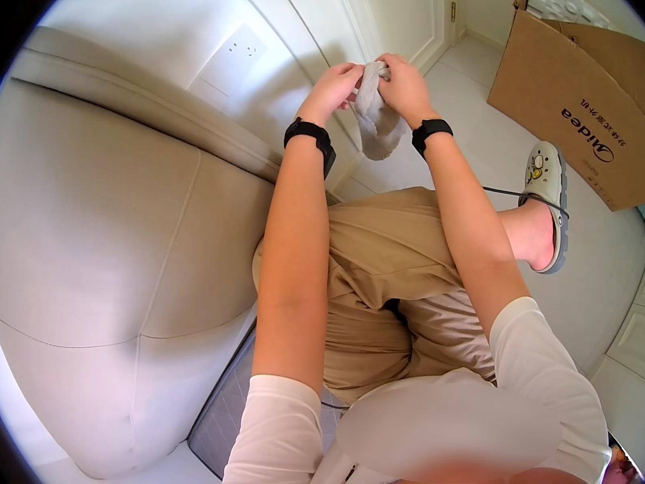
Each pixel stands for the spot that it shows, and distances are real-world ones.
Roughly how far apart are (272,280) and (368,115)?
312mm

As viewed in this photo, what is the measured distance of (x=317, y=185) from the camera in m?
0.292

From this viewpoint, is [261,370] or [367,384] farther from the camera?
[367,384]

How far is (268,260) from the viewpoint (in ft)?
0.873

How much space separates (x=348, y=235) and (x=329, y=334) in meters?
0.151

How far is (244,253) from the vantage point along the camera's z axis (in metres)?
0.351

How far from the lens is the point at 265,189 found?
1.110 feet

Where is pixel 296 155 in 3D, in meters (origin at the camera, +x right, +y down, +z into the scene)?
(-0.033, -0.106, 0.291)

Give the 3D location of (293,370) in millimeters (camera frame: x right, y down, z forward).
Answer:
(-30, 123, 215)

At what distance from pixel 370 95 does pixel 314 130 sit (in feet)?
0.456

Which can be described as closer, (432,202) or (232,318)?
(432,202)

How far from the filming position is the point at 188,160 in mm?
224

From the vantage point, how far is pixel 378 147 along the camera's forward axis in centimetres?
48.4

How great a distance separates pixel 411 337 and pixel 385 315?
0.342 feet

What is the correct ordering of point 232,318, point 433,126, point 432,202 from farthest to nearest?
point 232,318
point 432,202
point 433,126

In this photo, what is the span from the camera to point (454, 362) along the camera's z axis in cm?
35.3

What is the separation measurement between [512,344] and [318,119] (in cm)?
36.1

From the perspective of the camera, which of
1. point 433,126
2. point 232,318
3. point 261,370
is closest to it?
point 261,370

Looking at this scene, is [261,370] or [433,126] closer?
[261,370]

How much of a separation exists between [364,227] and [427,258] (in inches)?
3.80

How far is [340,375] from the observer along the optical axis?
0.389 meters

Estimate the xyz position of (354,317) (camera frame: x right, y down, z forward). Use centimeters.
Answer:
(4.6, 11.2, 35.3)

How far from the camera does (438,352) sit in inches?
14.75
